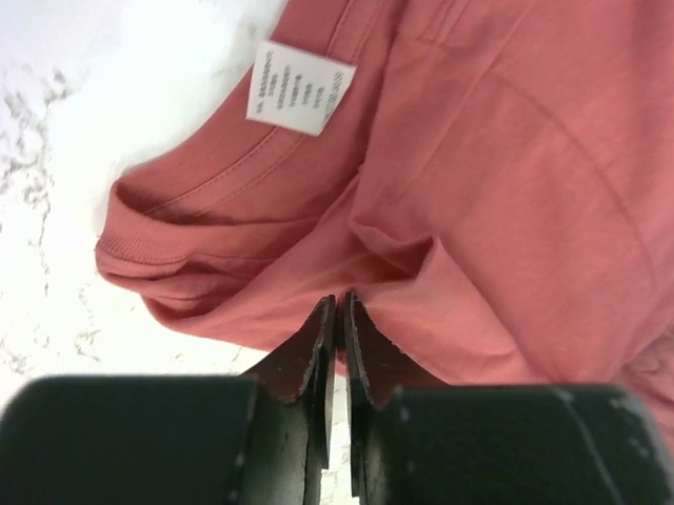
[request] Depth estimate for point (x=33, y=119), please. Use cm. A rough figure will do.
[reply] 14 cm
[request] Depth estimate for point (x=619, y=278), please. Use cm. A rough figure will do.
[reply] 21 cm
[request] Depth estimate for point (x=316, y=204), please. Use cm. A rough figure will do.
[reply] 17 cm
